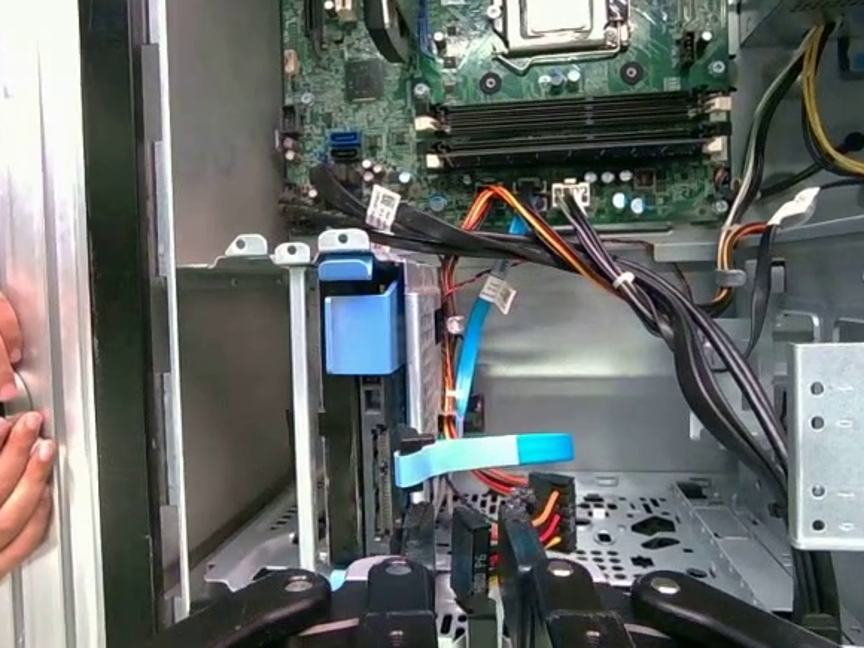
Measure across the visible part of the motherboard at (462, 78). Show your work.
Real span ≈ 24.4 cm
Edge pixels: (285, 78), (730, 78)
Apparent span = 730 − 285 = 445 px
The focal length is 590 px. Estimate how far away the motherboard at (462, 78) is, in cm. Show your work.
Distance from the camera = focal length × real span / apparent span = 590 × 24.4 / 445 = 32.4 cm
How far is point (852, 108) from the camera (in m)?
0.306
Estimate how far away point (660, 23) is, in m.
0.311
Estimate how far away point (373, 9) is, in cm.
26.5
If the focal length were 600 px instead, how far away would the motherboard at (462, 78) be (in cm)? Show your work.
Distance from the camera = focal length × real span / apparent span = 600 × 24.4 / 445 = 32.9 cm
